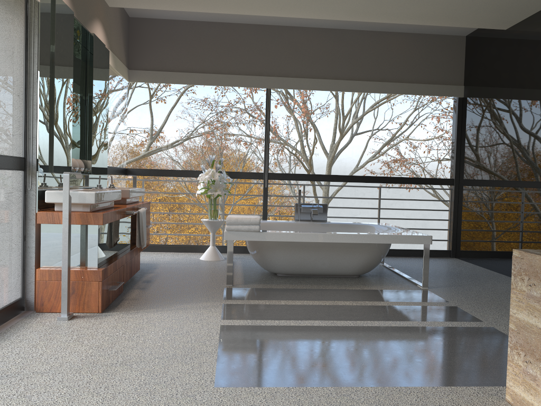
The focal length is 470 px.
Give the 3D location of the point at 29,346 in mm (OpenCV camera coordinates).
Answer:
(-1352, 832, 2632)

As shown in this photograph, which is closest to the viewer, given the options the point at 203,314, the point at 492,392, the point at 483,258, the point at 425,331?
the point at 492,392

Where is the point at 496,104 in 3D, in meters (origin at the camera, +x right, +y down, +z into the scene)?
(2.66, -1.10, 5.51)

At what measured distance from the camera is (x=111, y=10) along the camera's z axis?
5.09m

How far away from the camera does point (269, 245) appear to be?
456cm

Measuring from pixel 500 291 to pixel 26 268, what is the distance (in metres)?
4.05

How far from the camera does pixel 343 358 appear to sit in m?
2.60

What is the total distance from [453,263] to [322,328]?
11.5 feet

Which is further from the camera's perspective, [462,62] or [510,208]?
[462,62]

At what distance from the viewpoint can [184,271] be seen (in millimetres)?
4907

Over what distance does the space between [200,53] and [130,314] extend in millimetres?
3835

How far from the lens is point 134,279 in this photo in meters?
4.43

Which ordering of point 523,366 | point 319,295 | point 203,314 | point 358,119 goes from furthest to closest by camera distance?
point 358,119
point 319,295
point 203,314
point 523,366

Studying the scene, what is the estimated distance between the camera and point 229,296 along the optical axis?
154 inches

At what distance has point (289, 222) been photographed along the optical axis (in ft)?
18.0

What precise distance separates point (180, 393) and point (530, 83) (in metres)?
4.65

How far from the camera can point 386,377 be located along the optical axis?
7.73 feet

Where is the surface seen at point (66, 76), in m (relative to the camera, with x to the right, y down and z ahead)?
(-1.63, -0.97, 3.74)

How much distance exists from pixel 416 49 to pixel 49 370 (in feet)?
18.8

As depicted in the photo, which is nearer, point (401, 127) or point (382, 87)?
point (382, 87)

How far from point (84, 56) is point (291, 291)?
2916mm

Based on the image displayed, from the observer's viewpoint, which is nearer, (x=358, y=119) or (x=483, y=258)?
(x=483, y=258)

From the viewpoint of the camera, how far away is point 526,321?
200 cm
